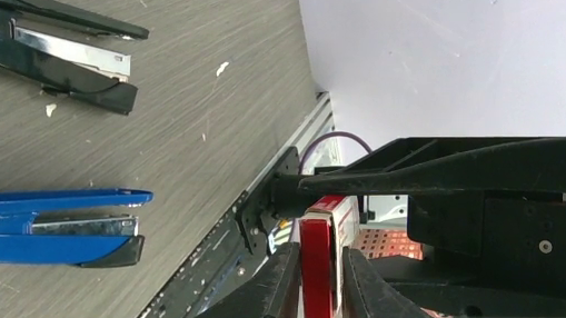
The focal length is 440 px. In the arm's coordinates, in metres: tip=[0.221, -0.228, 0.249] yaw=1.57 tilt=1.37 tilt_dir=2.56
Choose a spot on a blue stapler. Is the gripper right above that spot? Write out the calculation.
Blue stapler: pixel (17, 227)
Spot straight below the gripper: (318, 250)
Offset right in the image ~ 0.042 m (measured in the arm's xy plane; from this camera angle, the point appears left of the landing spot)
Offset up in the image ~ 0.007 m
Image right, in the arm's axes = (cos(yaw), sin(yaw)) = (cos(1.57), sin(1.57)) = (0.001, 1.000)
Image up, in the arm's axes = (-sin(yaw), cos(yaw)) = (-1.000, 0.001)
Move = offset right * image right + offset up * image up = 0.042 * (0.001, 1.000) + 0.007 * (-1.000, 0.001) = (-0.007, 0.042) m
Goal = tip + move = (0.221, -0.228) + (-0.007, 0.042) = (0.214, -0.186) m
Length of the move = sqrt((-0.007)**2 + 0.042**2) = 0.043 m
Lined up (within 0.02 m)? 0.043 >= 0.02, so no
